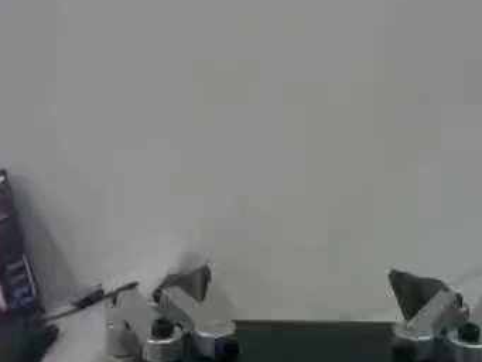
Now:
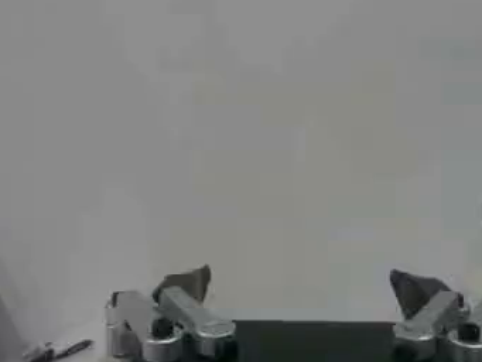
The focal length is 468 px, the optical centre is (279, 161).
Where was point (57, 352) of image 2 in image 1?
[106, 292]
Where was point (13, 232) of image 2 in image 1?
[70, 179]
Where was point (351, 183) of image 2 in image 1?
[394, 144]
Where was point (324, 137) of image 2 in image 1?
[369, 98]
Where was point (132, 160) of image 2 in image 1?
[181, 115]
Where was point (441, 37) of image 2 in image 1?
out of view
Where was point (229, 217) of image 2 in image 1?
[272, 173]
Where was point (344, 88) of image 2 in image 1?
[392, 48]
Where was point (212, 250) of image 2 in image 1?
[255, 206]
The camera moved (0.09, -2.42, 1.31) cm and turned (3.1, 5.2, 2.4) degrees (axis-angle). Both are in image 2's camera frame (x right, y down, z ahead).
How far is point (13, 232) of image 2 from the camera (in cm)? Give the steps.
Same point in image 1: (70, 179)
Lens distortion: small
With the camera's turn undone = (70, 179) rotated by (-3.1, -5.2, -2.4) degrees = (17, 216)
Disparity in y = 216 − 232 = -16 px
Pixels from centre = 216 − 161 = 55 px
Depth = (focal length × move down − pixels from centre × move ahead) / disparity = (468 × (-2.42) − 55 × 1.31) / (-16) = (-1132.56 − 72.05) / (-16) = -1204.61 / (-16) = 75.3 cm
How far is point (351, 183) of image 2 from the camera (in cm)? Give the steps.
Same point in image 1: (394, 144)
Lens distortion: small
With the camera's turn undone = (394, 144) rotated by (-3.1, -5.2, -2.4) degrees = (349, 166)
Disparity in y = 166 − 183 = -17 px
Pixels from centre = 166 − 161 = 5 px
Depth = (focal length × move down − pixels from centre × move ahead) / disparity = (468 × (-2.42) − 5 × 1.31) / (-17) = (-1132.56 − 6.55) / (-17) = -1139.11 / (-17) = 67.0 cm
